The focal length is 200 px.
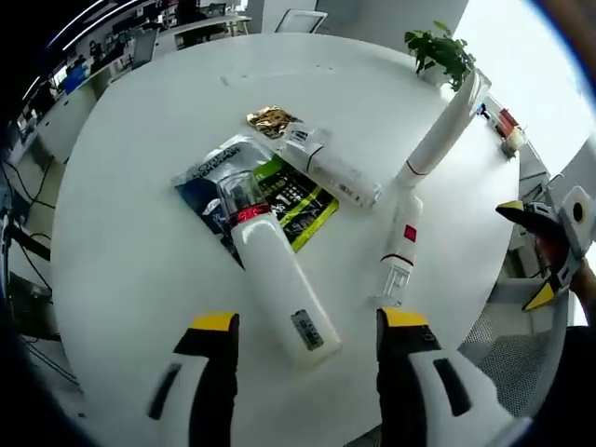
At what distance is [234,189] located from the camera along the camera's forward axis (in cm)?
17.2

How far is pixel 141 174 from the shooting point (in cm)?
19.5

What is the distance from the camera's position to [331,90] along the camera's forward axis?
13.05 inches

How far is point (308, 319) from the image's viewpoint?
123mm

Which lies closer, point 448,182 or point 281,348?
point 281,348

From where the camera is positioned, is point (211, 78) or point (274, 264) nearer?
point (274, 264)

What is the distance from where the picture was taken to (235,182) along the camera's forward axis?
181mm

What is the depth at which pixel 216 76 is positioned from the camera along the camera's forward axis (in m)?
0.32

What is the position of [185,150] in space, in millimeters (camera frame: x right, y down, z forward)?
(-157, -98, 219)

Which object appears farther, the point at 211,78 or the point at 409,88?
the point at 409,88

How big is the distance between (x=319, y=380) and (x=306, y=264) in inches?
4.45

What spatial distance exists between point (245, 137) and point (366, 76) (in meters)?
0.42

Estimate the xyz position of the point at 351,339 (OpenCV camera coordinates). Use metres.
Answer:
(0.045, 0.108, 0.155)

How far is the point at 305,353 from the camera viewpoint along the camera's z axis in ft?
0.38

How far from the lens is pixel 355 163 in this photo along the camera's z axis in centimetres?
24.4

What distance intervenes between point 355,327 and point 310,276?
0.07 metres

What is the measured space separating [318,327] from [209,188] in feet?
0.56
